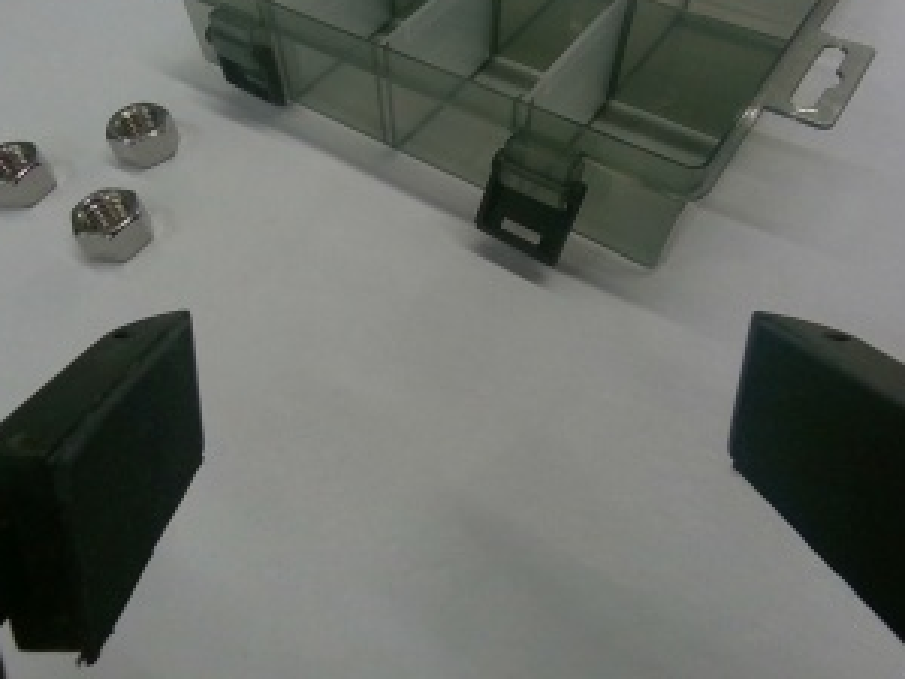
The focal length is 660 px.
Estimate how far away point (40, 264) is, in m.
0.21
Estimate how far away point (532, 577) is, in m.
0.15
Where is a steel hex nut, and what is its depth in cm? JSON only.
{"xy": [16, 176], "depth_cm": 21.5}
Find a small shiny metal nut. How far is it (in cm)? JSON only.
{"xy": [140, 128], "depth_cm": 23.2}
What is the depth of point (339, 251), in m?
0.20
